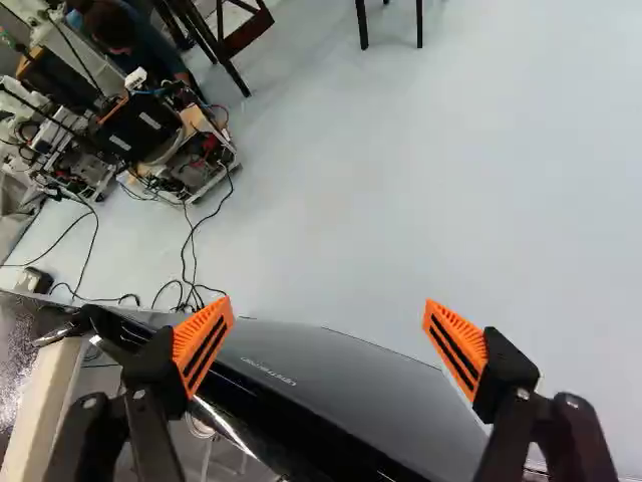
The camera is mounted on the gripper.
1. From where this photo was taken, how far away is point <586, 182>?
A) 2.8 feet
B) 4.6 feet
A
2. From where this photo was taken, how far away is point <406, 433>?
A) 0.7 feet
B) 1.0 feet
A
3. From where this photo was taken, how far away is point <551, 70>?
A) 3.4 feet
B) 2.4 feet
A
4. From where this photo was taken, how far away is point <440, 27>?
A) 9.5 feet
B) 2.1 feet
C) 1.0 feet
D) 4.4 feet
D
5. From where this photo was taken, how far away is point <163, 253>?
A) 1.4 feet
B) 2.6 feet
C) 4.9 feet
C
